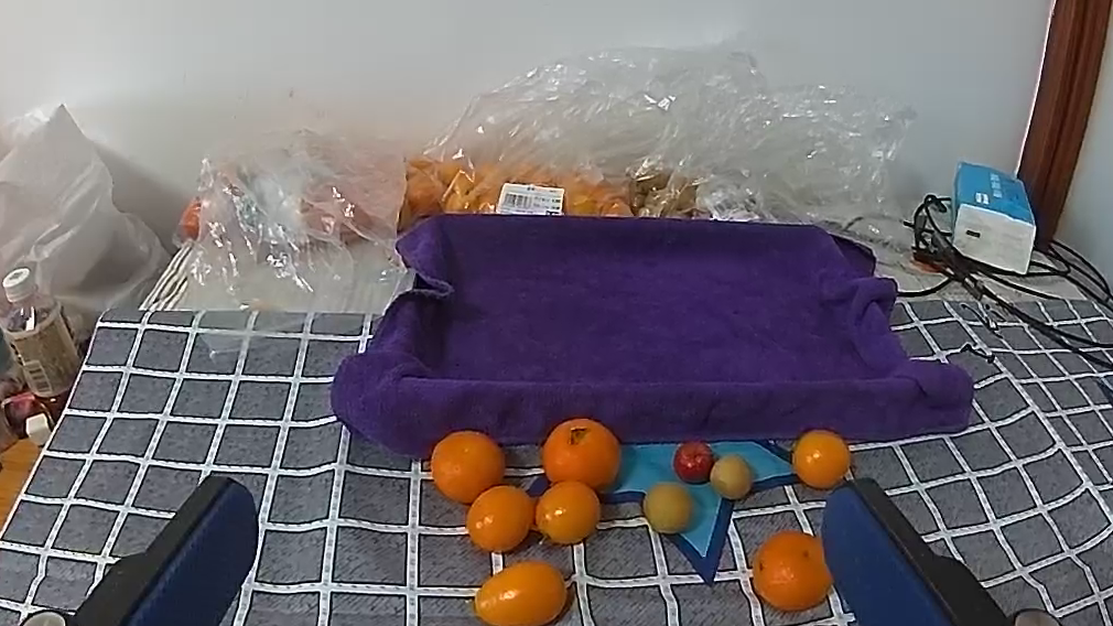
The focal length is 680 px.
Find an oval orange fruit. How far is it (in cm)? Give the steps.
Location: (464, 461)
Edge pixels: (435, 484), (495, 443)
Size in pixels = sqrt((495 - 435)^2 + (484 - 443)^2) = 73 px
Actual size: about 3.9 cm
Depth = focal length * actual size / size in pixels = 680 * 3.9 / 73 = 36.3 cm
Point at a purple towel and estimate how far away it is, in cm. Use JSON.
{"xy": [531, 322], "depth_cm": 47.9}
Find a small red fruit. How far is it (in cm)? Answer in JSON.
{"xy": [691, 461], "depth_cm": 36.0}
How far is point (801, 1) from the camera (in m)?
0.61
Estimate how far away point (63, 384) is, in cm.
49.4
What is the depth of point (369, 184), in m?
0.54
